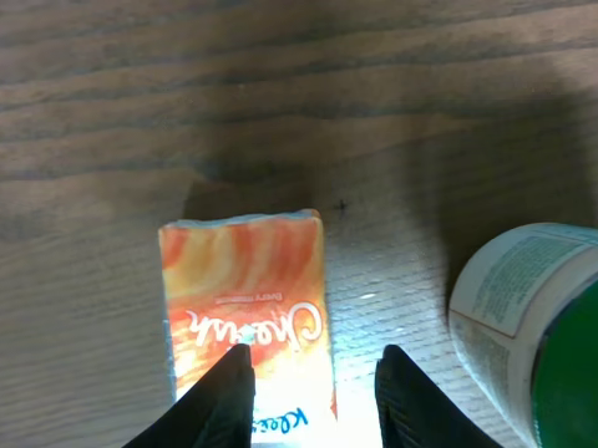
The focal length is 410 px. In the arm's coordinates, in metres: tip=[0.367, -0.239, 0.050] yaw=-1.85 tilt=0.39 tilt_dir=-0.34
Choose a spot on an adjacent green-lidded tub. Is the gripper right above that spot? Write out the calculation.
Adjacent green-lidded tub: at (583, 336)
Going straight down, the gripper lands at: (306, 328)
Error right in the image ≈ 0.055 m
Error up in the image ≈ 0.013 m
Image right, in the arm's axes = (cos(yaw), sin(yaw)) = (cos(-1.85), sin(-1.85)) = (-0.276, -0.961)
Image up, in the arm's axes = (-sin(yaw), cos(yaw)) = (0.961, -0.276)
Move = error right * image right + error up * image up = 0.055 * (-0.276, -0.961) + 0.013 * (0.961, -0.276) = (-0.003, -0.056) m
Goal = tip + move = (0.367, -0.239) + (-0.003, -0.056) = (0.364, -0.295) m
Distance to move = sqrt((-0.003)^2 + (-0.056)^2) = 0.056 m
Lined up (within 0.02 m)? 0.056 >= 0.02, so no
